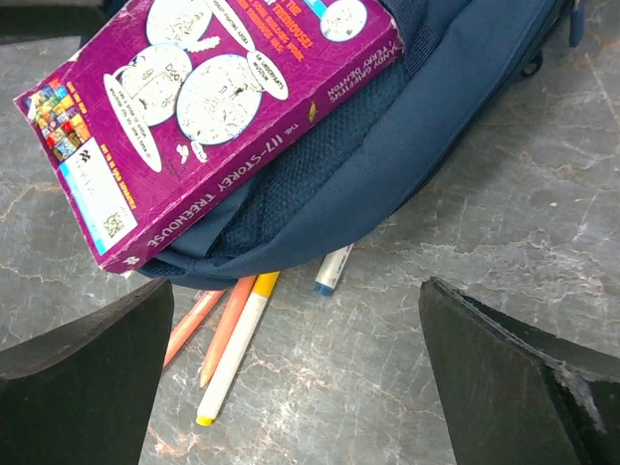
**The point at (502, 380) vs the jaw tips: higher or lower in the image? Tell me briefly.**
The point at (502, 380) is lower in the image.

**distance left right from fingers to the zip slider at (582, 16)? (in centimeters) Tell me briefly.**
Maybe 16.2 cm right.

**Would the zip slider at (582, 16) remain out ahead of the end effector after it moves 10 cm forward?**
Yes

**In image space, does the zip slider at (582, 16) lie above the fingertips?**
Yes.

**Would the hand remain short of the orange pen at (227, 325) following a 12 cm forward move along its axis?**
No

